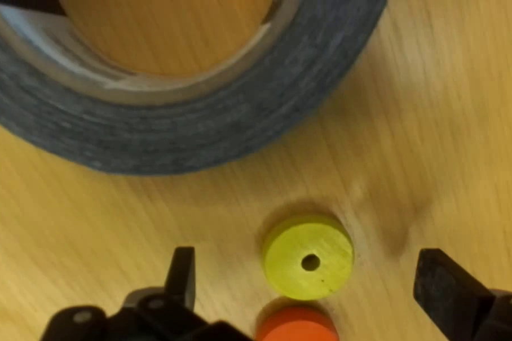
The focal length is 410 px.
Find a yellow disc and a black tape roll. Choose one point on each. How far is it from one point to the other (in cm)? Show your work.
Yellow disc: pixel (308, 255), depth ≈ 16.9 cm
Black tape roll: pixel (140, 137), depth ≈ 10.8 cm
Gap in the image plane ≈ 6.8 cm
Depth gap = 16.9 − 10.8 = 6.1 cm
Straight-line distance = √(gap in the image plane² + depth gap²) = √(6.8² + 6.1²) = 9.1 cm
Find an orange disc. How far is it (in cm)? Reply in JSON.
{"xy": [296, 331], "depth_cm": 17.8}
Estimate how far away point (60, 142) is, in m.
0.109
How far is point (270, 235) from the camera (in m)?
0.167
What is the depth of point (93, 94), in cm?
10.4
